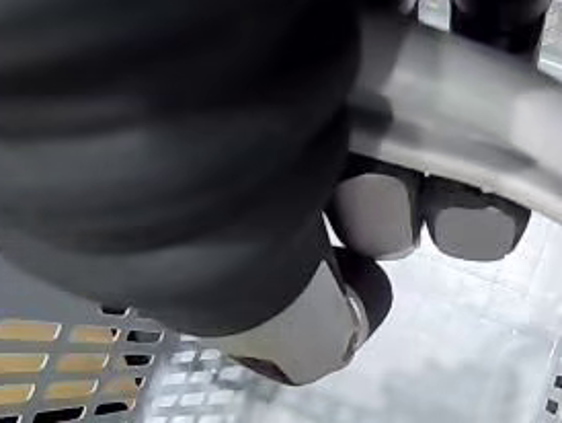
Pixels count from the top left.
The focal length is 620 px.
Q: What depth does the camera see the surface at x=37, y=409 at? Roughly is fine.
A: Approx. 0.30m
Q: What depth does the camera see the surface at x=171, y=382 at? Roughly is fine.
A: Approx. 0.38m
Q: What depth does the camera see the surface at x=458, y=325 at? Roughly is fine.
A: Approx. 0.36m
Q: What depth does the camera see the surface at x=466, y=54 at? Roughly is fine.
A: Approx. 0.07m
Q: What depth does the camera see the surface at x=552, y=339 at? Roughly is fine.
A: Approx. 0.34m
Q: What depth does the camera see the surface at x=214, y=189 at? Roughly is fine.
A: Approx. 0.06m
